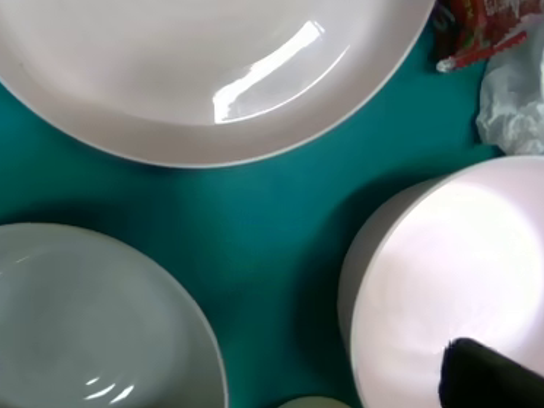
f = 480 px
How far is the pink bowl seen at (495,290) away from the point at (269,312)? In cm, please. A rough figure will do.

10 centimetres

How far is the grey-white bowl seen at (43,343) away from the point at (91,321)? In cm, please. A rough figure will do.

2 centimetres

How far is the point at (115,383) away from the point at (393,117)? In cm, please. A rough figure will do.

16 centimetres

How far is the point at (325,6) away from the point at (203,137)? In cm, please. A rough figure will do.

7 centimetres

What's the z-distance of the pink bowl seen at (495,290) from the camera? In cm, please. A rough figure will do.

22 centimetres

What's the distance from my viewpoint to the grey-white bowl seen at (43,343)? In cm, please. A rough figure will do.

18 centimetres

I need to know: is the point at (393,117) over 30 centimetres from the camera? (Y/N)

N

